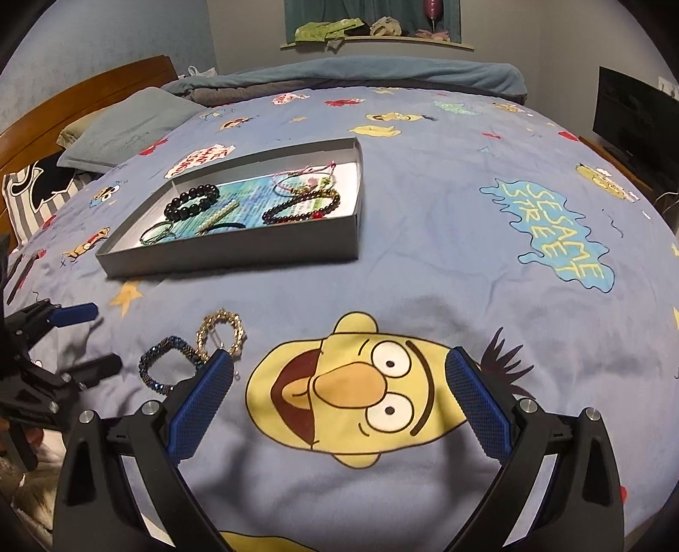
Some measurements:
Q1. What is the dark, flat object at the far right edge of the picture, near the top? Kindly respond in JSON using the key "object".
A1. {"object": "black flat screen"}

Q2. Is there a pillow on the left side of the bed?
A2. Yes, there is a pillow on the left side of the bed.

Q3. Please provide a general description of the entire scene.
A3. The photograph shows a bed covered with a blue sheet printed with cartoon characters, on which an open grey box holds several bracelets. Two more beaded bracelets lie on the sheet near the box, and gripper jaws with blue pads extend into the foreground. Pillows, a wooden headboard, a window and a dark screen are visible farther back.

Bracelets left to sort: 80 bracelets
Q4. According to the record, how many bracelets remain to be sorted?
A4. 80 bracelets

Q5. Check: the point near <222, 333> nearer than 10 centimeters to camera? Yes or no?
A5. no

